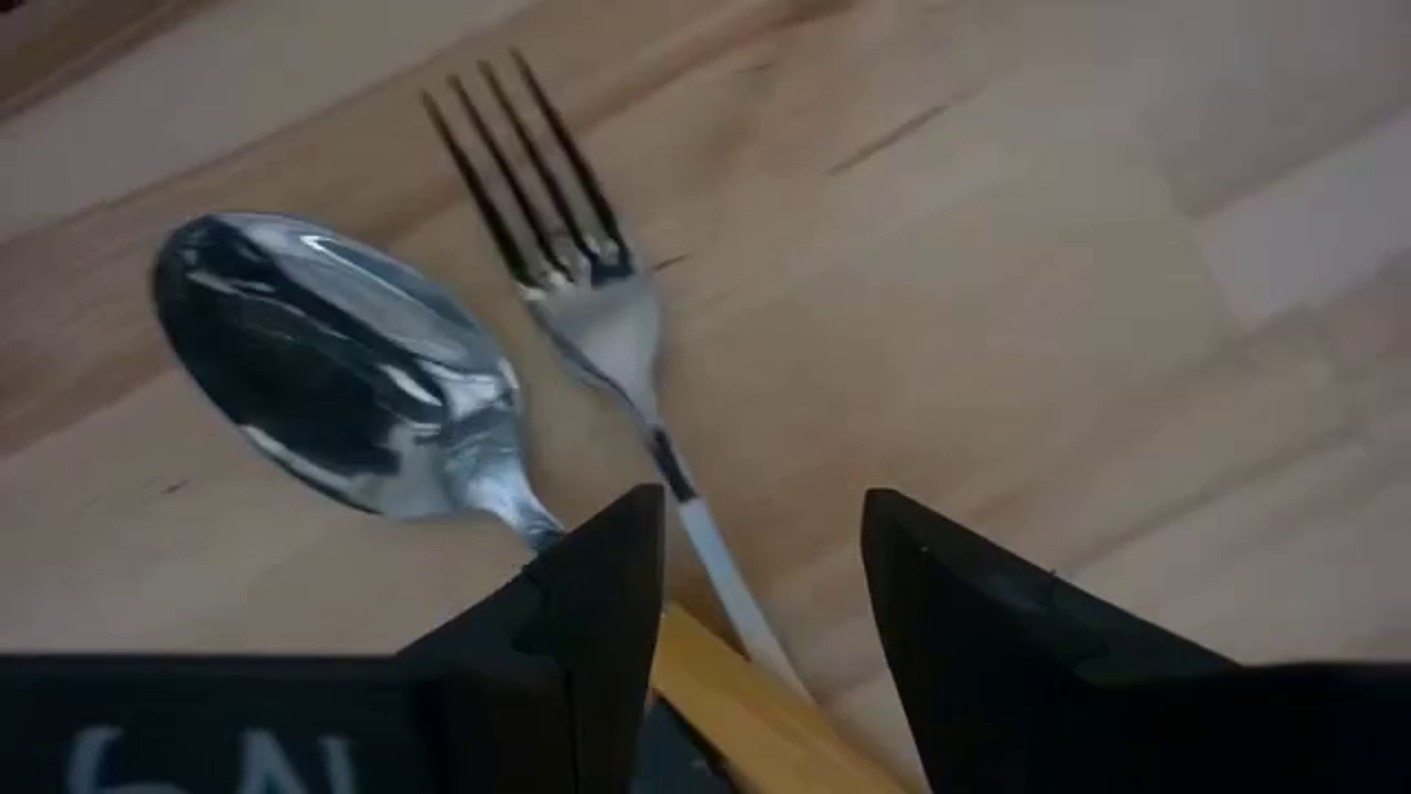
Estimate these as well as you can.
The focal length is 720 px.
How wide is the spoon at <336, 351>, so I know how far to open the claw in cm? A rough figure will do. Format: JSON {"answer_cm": 4}
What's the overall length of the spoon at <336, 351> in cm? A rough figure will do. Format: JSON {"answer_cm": 7}
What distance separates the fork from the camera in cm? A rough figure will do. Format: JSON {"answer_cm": 12}
